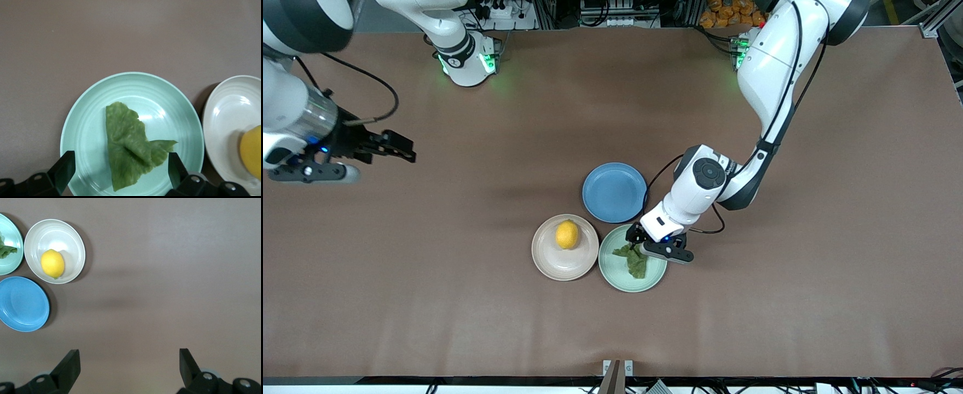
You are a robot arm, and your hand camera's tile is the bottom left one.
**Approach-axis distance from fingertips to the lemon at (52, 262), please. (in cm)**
approx. 34.0 centimeters

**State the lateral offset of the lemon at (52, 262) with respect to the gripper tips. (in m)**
left 0.242 meters

